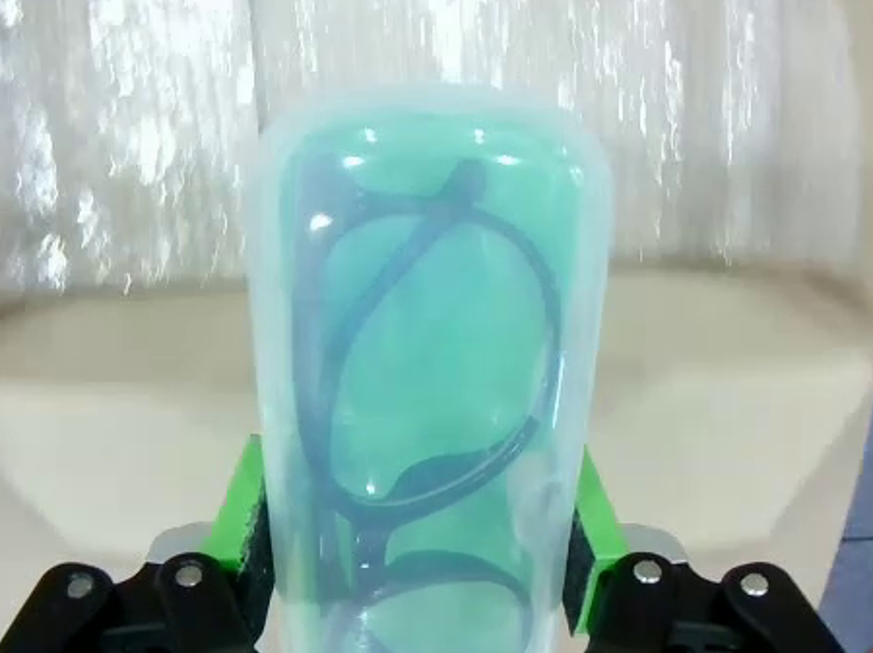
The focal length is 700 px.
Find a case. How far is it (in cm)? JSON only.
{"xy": [425, 405], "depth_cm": 12.3}
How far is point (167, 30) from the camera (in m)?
0.26
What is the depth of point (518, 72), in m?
0.26
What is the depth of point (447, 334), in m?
0.12
